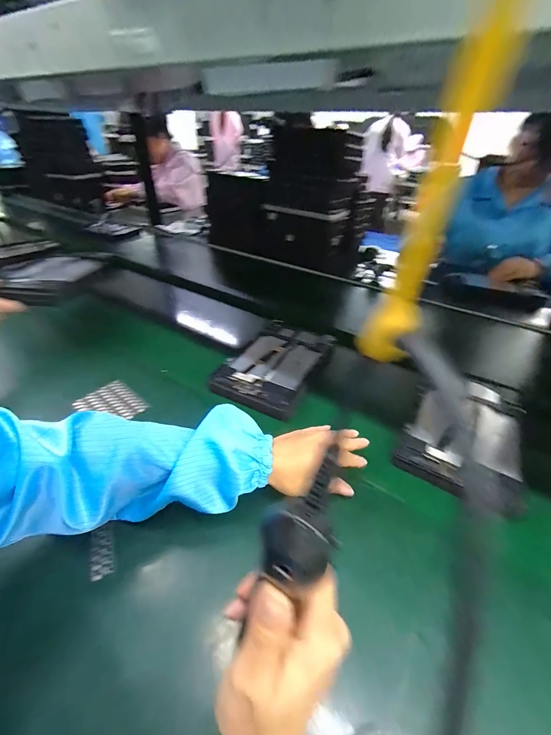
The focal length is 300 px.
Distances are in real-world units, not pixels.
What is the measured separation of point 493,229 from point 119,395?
1.271 metres

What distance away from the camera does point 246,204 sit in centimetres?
103.3

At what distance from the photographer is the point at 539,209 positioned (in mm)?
978

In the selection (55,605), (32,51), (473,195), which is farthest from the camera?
(473,195)

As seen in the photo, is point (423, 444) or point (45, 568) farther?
point (423, 444)

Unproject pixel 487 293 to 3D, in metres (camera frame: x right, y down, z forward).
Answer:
(0.644, -0.225, 0.928)

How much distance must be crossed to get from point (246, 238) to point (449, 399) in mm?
873

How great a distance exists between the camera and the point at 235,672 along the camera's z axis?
0.158 metres

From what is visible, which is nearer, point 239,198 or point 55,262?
point 55,262

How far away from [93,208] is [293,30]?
75.18 inches

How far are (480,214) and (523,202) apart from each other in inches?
4.49

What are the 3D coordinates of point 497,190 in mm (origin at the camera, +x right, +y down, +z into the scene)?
(713, -569, 981)

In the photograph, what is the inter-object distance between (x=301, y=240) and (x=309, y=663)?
1028 millimetres

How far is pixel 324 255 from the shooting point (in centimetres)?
103.9

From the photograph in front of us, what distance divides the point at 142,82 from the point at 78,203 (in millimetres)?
1621

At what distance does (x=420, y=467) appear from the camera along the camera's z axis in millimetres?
403

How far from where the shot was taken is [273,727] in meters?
0.158

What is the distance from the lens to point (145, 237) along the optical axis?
127.7 centimetres

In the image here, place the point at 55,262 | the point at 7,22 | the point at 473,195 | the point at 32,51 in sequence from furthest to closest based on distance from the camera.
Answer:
the point at 473,195 → the point at 55,262 → the point at 7,22 → the point at 32,51

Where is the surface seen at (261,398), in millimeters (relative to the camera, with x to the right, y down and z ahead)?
(-22, 51, 493)

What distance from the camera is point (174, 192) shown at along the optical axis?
5.501 feet

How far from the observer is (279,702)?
6.19 inches

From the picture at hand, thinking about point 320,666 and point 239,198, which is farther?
point 239,198
